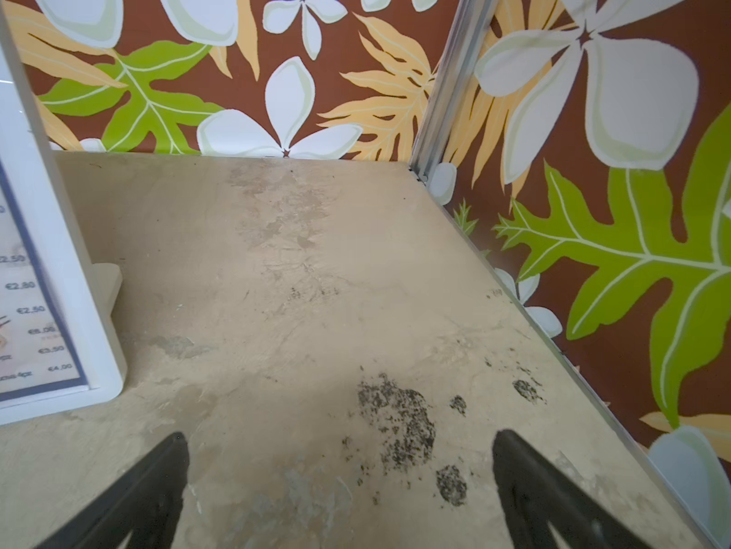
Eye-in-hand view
Estimate how far from the lens pixel <472, 497> is.
Options: 12.5 cm | 18.2 cm
Answer: 18.2 cm
Pick the farther one: pixel <508, 190> or pixel <587, 230>.
Options: pixel <587, 230> | pixel <508, 190>
Answer: pixel <508, 190>
Find the depth of pixel <558, 464>.
Options: 10.0 cm | 21.0 cm | 4.8 cm | 2.3 cm
Answer: 21.0 cm
Measure the straight-line distance from pixel <558, 464> to pixel <128, 363>.
Options: 50.0 cm | 28.2 cm | 15.9 cm | 88.8 cm
Answer: 28.2 cm
What's the distance to pixel <128, 363> from the camera position?
Options: 35.5 cm | 69.1 cm | 18.3 cm | 134.4 cm
Answer: 18.3 cm
Are the camera and pixel <48, 403> separated by more than 30 cm?
Options: No | Yes
Answer: No
